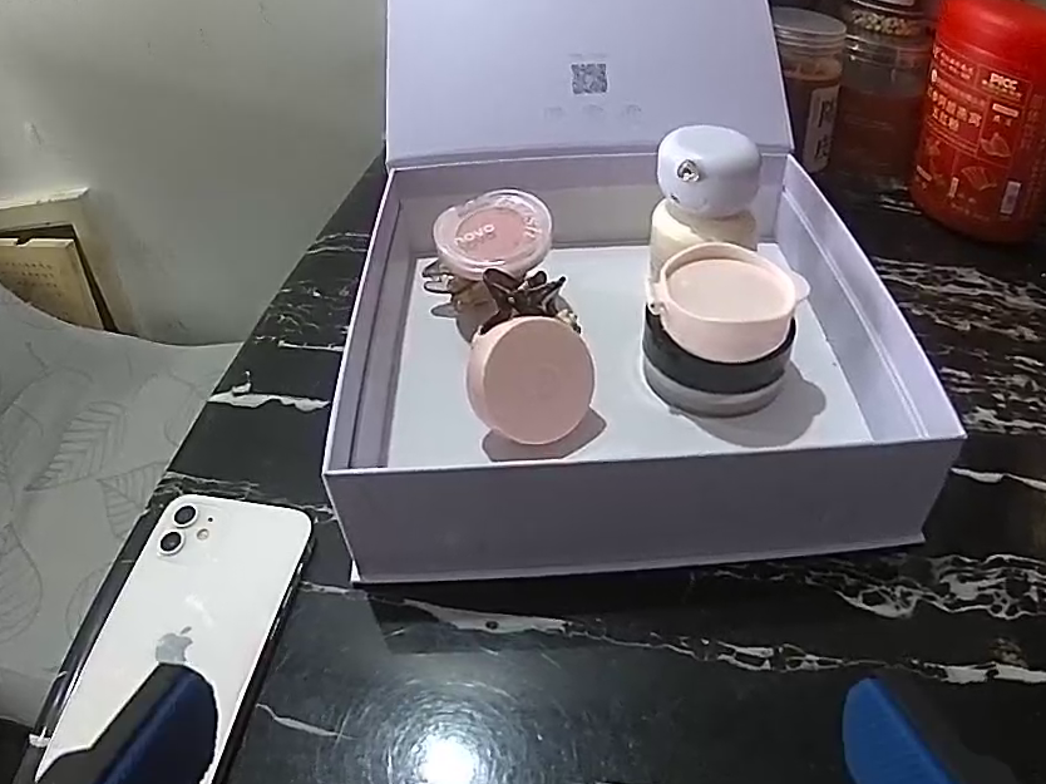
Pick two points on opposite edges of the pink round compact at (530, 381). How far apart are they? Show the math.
Physical size ≈ 5.3 cm
Edges: (467, 381), (593, 381)
Size in pixels = 593 - 467 = 126 px
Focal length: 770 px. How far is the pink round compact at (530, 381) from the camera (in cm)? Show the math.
Distance from the camera = focal length * physical size / size in pixels = 770 * 5.3 / 126 = 32.4 cm
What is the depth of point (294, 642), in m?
0.266
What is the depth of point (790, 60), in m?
0.404
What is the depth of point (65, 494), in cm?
69.1
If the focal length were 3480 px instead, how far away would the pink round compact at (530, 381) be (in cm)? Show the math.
Distance from the camera = focal length * physical size / size in pixels = 3480 * 5.3 / 126 = 146.4 cm
